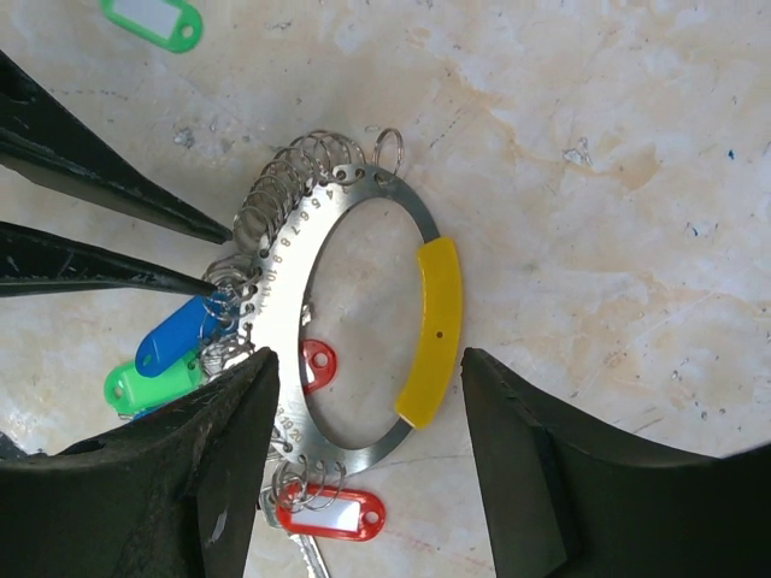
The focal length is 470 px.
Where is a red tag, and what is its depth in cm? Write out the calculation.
Position in the image: (319, 355)
Opposite edges: (318, 340), (319, 387)
Apparent span = sqrt((319 - 318)**2 + (387 - 340)**2) = 47 px
True span ~ 2.1 cm
Distance from the camera = focal length * true span / apparent span = 470 * 2.1 / 47 = 21.0 cm
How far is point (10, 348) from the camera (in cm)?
22.0
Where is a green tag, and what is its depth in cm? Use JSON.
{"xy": [133, 394], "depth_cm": 21.1}
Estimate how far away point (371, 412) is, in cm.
20.8
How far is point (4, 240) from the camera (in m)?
0.114
